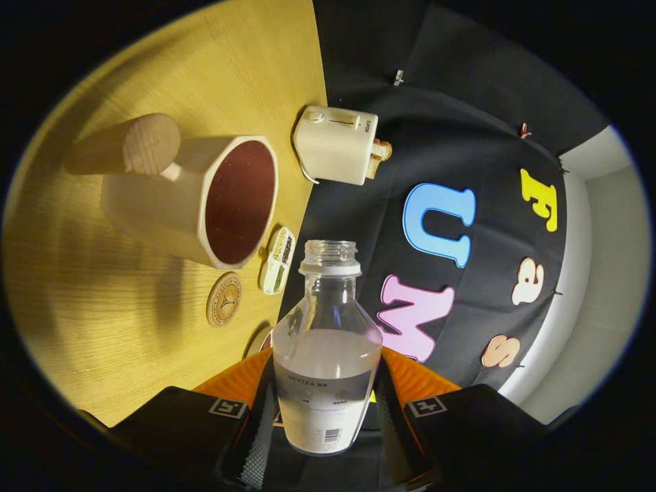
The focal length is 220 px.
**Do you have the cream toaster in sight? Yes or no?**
yes

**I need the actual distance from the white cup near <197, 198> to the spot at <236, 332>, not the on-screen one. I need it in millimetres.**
It's about 320mm.

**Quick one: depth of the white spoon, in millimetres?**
I can't see the white spoon here.

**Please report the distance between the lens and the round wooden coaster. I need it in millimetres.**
Roughly 274mm.

